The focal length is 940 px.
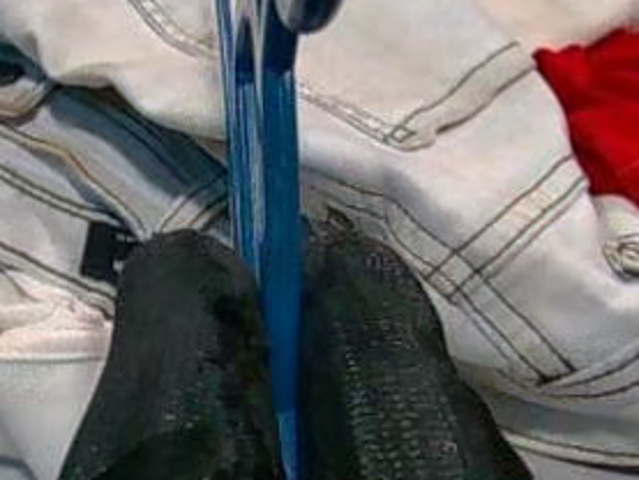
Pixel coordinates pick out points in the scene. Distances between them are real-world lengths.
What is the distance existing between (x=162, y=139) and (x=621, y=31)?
0.227 m

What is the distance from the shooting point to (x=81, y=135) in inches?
10.76

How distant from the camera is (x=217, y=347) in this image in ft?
0.230

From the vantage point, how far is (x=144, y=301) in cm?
7.6

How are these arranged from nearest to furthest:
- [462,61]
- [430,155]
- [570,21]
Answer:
1. [430,155]
2. [462,61]
3. [570,21]

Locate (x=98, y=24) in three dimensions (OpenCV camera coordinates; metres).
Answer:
(-0.066, -0.065, 0.274)

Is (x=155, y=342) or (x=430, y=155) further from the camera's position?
(x=430, y=155)

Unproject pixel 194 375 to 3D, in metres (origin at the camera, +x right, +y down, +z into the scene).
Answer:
(-0.009, 0.010, 0.066)

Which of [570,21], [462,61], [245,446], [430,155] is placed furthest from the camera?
[570,21]

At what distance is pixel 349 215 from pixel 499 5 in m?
0.180

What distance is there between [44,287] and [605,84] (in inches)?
7.54

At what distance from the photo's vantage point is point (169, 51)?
0.276m

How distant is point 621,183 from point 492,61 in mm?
58

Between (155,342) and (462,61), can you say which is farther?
(462,61)

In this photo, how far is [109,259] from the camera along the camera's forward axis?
0.257 metres

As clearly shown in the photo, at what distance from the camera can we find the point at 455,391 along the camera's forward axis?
0.071 metres

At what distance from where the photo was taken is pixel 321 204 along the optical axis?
0.775ft

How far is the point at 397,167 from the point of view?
22.1 cm

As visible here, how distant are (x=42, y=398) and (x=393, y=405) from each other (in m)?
0.140

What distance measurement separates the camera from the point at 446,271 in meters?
0.210

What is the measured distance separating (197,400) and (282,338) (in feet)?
0.070

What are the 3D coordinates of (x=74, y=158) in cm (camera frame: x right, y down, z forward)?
(-7.1, -2.4, 26.7)
